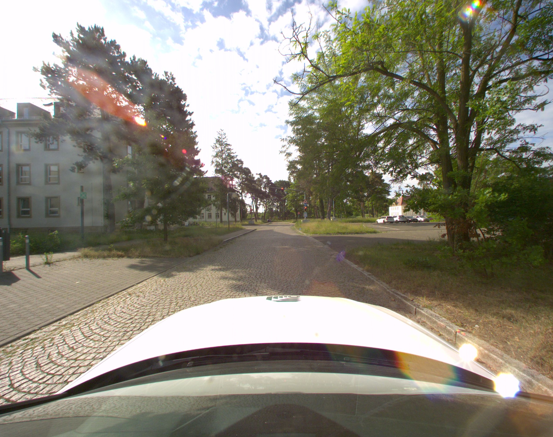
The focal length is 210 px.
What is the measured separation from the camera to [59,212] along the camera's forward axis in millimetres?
26336

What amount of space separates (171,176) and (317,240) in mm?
9749

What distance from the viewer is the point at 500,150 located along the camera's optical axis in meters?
8.25

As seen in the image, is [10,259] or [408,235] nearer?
[10,259]

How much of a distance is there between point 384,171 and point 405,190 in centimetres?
75

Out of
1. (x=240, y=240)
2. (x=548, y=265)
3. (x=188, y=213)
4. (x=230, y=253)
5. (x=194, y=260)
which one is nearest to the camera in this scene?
(x=548, y=265)

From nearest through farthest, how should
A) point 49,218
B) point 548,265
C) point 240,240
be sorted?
point 548,265
point 240,240
point 49,218

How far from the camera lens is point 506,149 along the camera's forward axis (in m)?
7.51

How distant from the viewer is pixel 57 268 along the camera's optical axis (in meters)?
7.01

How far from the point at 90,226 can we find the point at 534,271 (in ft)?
102

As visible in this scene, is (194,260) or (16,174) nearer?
(194,260)

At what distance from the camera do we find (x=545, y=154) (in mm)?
7279

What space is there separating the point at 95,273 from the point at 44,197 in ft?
81.4

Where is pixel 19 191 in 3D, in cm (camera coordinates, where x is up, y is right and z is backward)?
(272, -2754, -2186)

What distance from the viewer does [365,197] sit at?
120 ft

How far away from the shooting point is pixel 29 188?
21868 mm

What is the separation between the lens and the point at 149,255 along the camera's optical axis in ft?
30.4

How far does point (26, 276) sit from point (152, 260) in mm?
3280

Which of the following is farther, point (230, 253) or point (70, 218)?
point (70, 218)

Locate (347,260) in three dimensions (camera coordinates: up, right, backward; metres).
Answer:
(-1.47, 2.30, -7.15)

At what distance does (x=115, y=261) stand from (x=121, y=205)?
20.4m

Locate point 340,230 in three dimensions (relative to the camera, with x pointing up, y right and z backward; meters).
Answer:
(-1.21, 5.77, -19.76)

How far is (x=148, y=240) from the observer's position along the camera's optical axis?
44.0 ft
